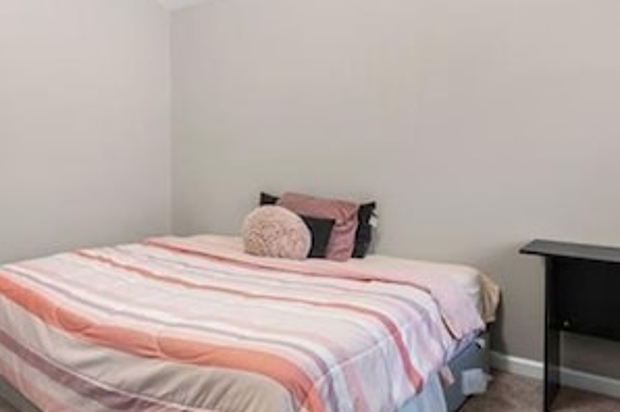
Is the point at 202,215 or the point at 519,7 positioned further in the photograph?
the point at 202,215

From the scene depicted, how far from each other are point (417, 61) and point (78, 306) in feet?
7.78

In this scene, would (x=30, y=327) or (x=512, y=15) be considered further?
(x=512, y=15)

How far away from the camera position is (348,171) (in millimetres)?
3601

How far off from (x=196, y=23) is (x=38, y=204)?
6.25ft

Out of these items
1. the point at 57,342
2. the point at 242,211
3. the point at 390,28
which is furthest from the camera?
the point at 242,211

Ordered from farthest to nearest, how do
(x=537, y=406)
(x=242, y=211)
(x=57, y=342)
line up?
(x=242, y=211), (x=537, y=406), (x=57, y=342)

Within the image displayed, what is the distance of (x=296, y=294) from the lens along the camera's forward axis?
2.33 meters

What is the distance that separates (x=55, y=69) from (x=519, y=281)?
3.03 meters

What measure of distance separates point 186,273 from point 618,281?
1.94m

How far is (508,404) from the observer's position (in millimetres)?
2860

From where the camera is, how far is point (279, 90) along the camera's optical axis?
381 cm

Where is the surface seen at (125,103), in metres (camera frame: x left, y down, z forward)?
(1.41, -0.79, 3.87)

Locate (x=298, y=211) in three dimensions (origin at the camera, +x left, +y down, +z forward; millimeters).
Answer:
(108, 23, 3425)

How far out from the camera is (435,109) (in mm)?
3318

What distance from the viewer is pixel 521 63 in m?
3.10

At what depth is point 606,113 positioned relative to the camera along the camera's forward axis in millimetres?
2950

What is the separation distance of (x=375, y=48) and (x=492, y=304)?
5.21ft

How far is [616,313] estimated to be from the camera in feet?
9.31

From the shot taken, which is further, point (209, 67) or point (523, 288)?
point (209, 67)

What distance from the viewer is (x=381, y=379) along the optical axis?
188 cm

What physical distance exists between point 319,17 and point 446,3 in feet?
2.60

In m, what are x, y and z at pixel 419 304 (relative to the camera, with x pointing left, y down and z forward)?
(-0.40, 0.39, 2.37)
